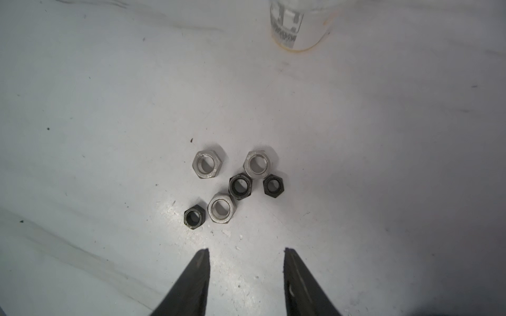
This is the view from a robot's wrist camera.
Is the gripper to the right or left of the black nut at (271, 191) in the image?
left
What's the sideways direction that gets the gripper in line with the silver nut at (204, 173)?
left
